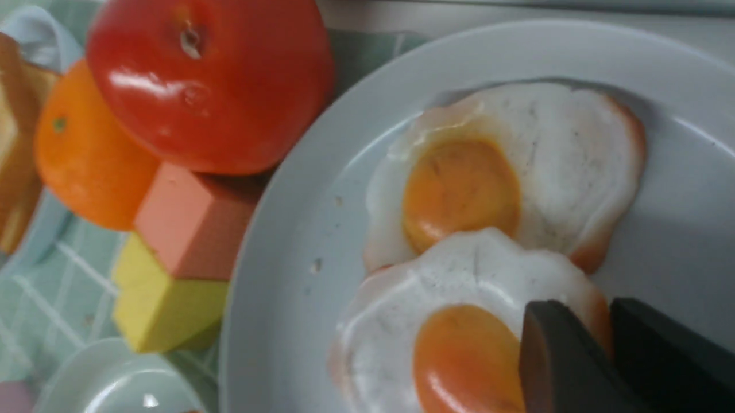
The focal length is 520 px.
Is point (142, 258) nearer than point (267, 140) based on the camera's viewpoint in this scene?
No

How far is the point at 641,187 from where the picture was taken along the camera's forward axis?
134 mm

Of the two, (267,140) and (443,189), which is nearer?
(443,189)

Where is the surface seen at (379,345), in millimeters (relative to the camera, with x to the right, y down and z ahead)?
(0, 35, 139)

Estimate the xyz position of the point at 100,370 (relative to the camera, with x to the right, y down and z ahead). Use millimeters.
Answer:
(-142, 79, 268)

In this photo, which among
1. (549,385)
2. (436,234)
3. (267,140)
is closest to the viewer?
(549,385)

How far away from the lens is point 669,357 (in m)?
0.088

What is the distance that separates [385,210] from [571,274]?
0.234 feet

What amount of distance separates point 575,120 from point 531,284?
51 mm

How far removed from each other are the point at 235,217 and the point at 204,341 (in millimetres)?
63

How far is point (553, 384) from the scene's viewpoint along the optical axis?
85mm

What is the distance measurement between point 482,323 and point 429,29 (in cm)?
11.4

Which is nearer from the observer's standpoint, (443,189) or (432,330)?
(432,330)

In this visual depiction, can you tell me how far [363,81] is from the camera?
0.576 ft

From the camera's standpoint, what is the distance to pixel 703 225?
0.414 feet

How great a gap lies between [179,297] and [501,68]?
5.79 inches

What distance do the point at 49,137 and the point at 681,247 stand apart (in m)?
0.234

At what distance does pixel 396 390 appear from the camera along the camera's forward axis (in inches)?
5.38

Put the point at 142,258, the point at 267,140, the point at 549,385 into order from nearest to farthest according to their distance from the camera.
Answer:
the point at 549,385 < the point at 267,140 < the point at 142,258

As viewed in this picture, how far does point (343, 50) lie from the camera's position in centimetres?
21.4

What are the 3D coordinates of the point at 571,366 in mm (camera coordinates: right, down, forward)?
(33, 26, 88)

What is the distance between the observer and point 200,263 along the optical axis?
0.203 metres

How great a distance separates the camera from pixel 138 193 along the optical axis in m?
0.216
